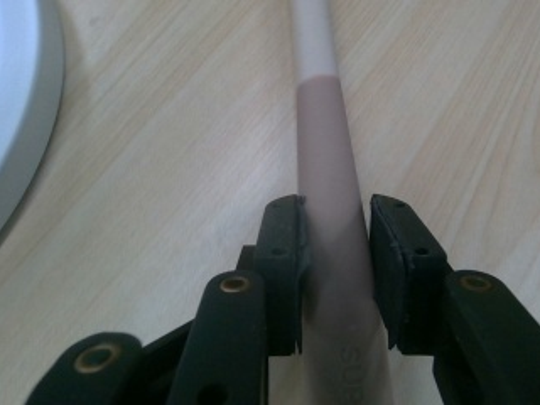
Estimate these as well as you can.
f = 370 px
**What depth would a depth sensor at the camera report for pixel (442, 233)?
A. 0.064 meters
B. 0.113 meters
C. 0.037 meters
D. 0.021 meters**
B

**Is pixel (395, 272) at less than 0.05 meters from the camera?
A. No
B. Yes**
A

**Find the distance between pixel (186, 178) and the camera.
A. 0.061 meters
B. 0.122 meters**
B

**If you measured from the camera, would pixel (205, 245) or pixel (215, 297) be closer?
A. pixel (215, 297)
B. pixel (205, 245)**
A

